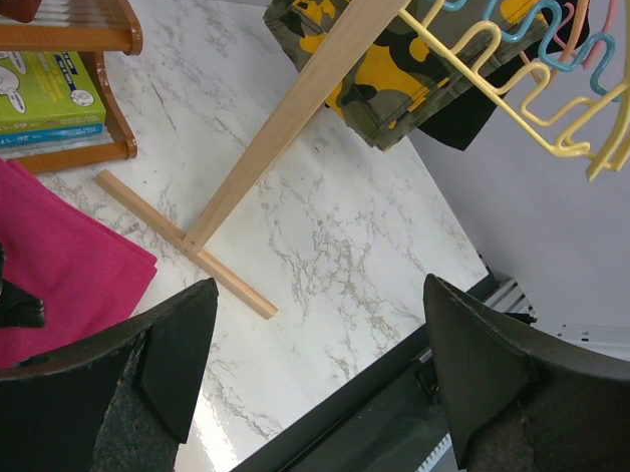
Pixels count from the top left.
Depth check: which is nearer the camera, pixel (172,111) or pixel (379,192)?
pixel (172,111)

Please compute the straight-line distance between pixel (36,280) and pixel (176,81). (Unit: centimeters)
40.3

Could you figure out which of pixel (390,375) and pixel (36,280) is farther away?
pixel (390,375)

